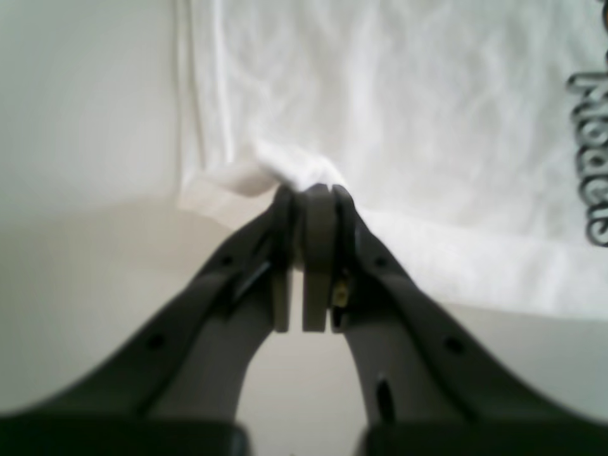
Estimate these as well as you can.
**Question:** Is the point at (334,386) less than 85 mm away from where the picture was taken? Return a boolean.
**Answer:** False

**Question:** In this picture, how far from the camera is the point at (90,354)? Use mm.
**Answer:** 208 mm.

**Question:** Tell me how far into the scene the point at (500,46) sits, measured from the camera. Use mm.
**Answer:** 208 mm.

